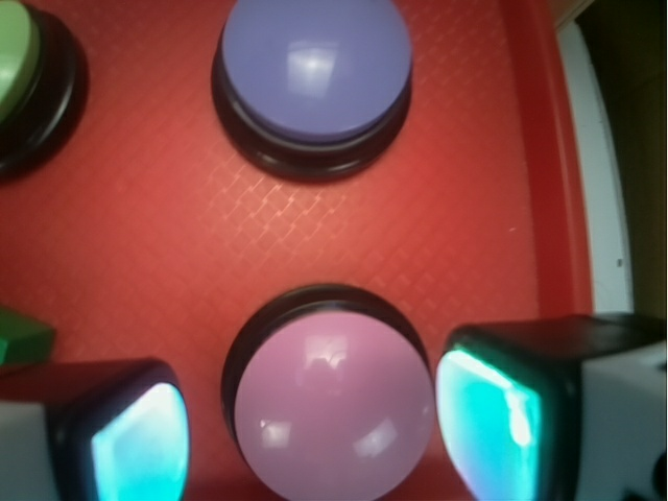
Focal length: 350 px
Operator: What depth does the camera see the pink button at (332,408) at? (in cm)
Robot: 11.2
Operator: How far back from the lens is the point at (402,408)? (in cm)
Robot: 11.4
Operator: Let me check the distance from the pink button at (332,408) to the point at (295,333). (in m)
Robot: 0.027
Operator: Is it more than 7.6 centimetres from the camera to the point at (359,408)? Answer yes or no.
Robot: Yes.
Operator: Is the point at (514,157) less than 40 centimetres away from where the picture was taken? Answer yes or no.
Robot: Yes.
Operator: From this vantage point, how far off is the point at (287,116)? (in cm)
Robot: 12.0
